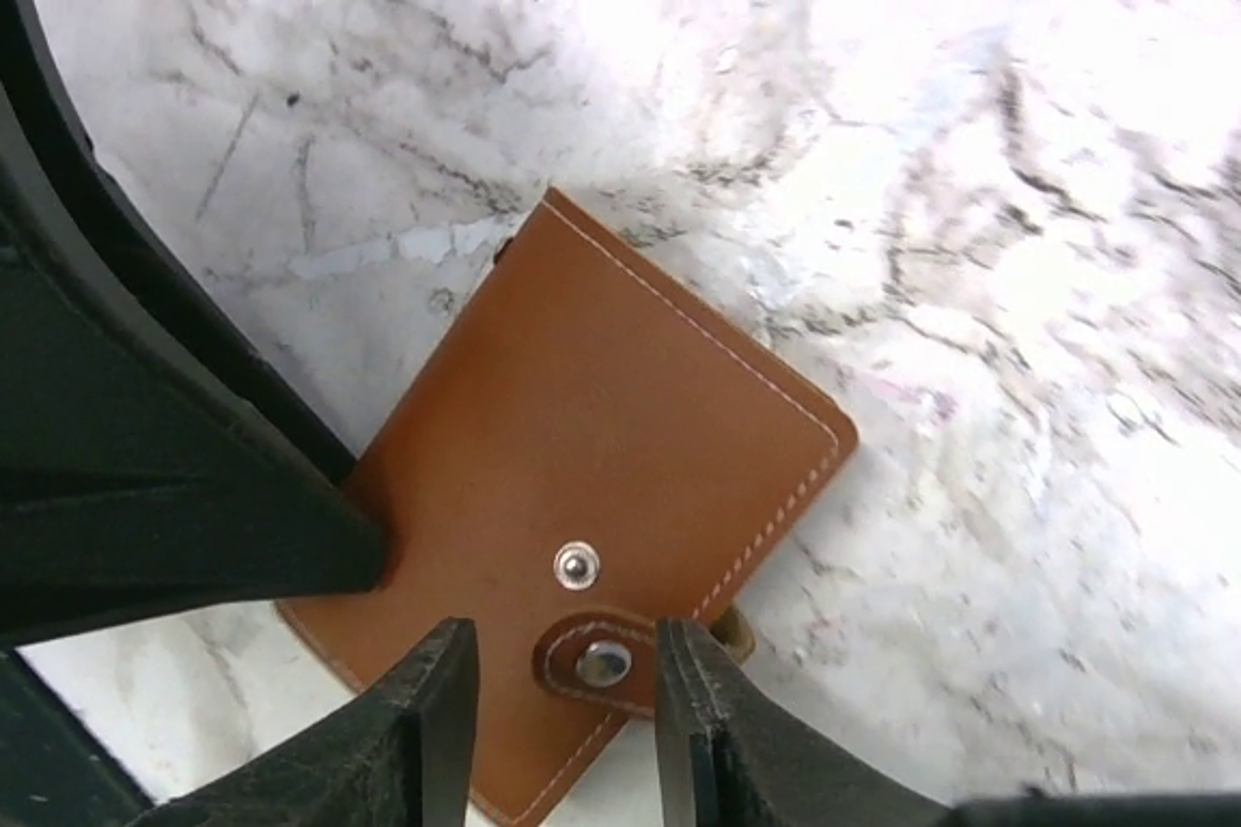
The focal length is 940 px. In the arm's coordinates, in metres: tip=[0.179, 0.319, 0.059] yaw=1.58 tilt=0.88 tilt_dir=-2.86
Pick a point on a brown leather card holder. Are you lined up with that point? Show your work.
Brown leather card holder: at (606, 451)
Spot straight below the gripper: (614, 616)
Gap right in the picture ≈ -0.002 m
Gap up in the picture ≈ 0.031 m
Picture right, in the arm's axes = (cos(yaw), sin(yaw)) = (cos(1.58), sin(1.58)) = (-0.009, 1.000)
Picture up, in the arm's axes = (-sin(yaw), cos(yaw)) = (-1.000, -0.009)
Move = gap right * picture right + gap up * picture up = -0.002 * (-0.009, 1.000) + 0.031 * (-1.000, -0.009) = (-0.031, -0.002) m
New position = tip + move = (0.179, 0.319) + (-0.031, -0.002) = (0.148, 0.317) m
Distance to move = sqrt((-0.031)^2 + (-0.002)^2) = 0.031 m
Lined up (within 0.02 m)? 0.031 >= 0.02, so no
